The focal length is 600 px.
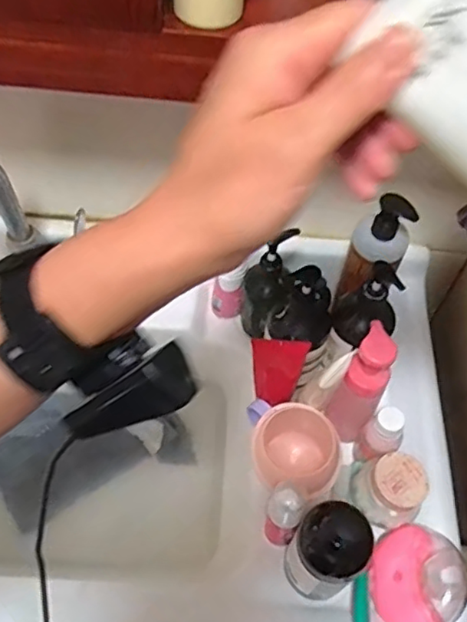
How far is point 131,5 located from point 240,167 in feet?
0.880

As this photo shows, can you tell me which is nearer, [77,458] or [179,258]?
[179,258]

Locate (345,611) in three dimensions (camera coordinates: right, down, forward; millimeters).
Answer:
(113, 304, 604)

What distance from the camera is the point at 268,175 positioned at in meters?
0.221

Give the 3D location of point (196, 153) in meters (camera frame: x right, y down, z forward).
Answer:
(-0.014, -0.060, 0.231)

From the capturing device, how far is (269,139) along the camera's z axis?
22.0 centimetres

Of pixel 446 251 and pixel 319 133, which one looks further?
pixel 446 251

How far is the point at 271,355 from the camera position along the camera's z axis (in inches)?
24.71

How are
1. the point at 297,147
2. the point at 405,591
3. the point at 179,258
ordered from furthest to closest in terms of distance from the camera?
1. the point at 405,591
2. the point at 179,258
3. the point at 297,147

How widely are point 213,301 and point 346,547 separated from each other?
35.6 centimetres

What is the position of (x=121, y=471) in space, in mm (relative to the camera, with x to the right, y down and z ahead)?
(-147, 211, 800)

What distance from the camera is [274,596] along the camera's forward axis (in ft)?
2.042

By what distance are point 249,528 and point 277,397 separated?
0.493 ft

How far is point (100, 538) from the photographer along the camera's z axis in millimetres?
764

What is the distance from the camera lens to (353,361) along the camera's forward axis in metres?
0.617

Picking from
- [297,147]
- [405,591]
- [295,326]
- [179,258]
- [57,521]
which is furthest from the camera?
[57,521]

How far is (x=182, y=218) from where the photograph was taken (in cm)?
23.9

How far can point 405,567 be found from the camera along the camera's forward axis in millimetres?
596

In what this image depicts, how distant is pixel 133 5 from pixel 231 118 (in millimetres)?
258

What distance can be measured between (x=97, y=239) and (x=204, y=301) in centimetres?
51.9

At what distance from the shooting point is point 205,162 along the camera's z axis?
23.0 centimetres

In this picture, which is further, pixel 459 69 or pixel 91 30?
pixel 91 30

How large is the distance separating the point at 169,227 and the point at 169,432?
612 mm
